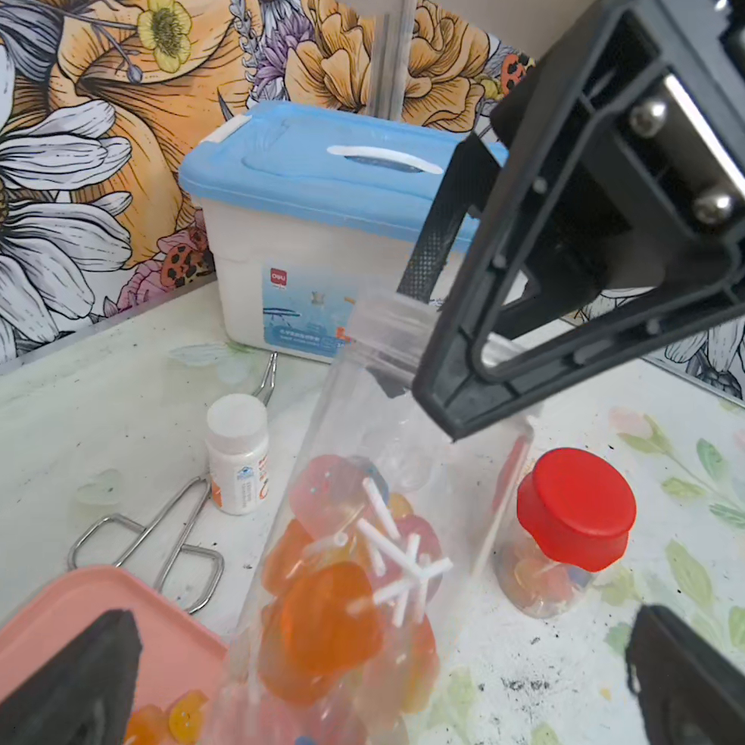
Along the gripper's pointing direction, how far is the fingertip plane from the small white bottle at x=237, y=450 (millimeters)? 230
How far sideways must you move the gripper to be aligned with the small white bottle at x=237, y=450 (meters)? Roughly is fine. left by 0.11
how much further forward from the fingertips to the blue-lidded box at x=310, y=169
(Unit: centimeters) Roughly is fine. 42
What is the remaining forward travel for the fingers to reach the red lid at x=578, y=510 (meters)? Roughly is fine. 0.18
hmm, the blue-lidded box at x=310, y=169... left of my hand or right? left
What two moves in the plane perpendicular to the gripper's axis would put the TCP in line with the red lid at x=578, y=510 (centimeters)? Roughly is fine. right by 12; down by 14
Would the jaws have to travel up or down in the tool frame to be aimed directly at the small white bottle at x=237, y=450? down
